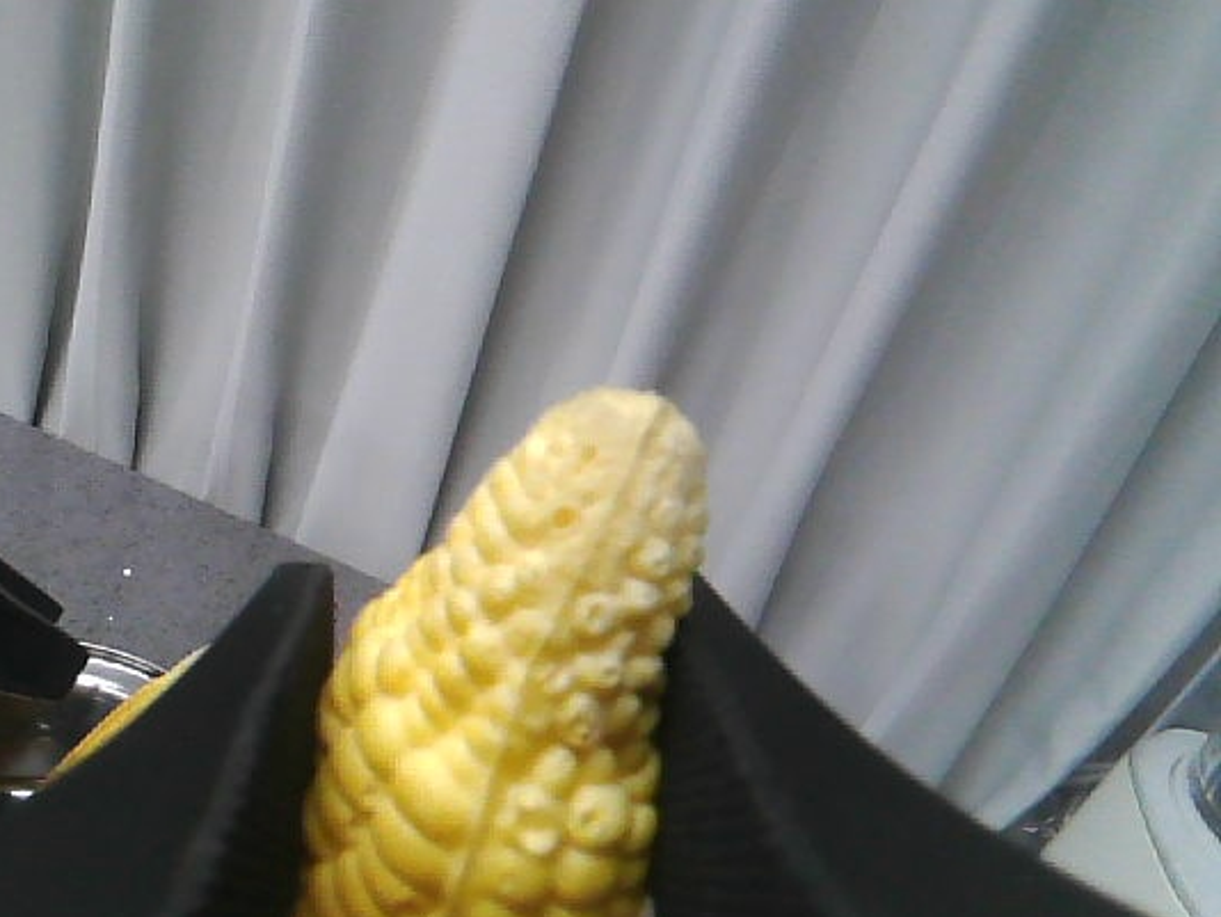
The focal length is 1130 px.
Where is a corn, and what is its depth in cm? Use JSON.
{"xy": [481, 817], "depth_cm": 9.2}
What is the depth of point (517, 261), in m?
0.759
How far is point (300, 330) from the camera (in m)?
0.832
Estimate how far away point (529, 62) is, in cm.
66.8
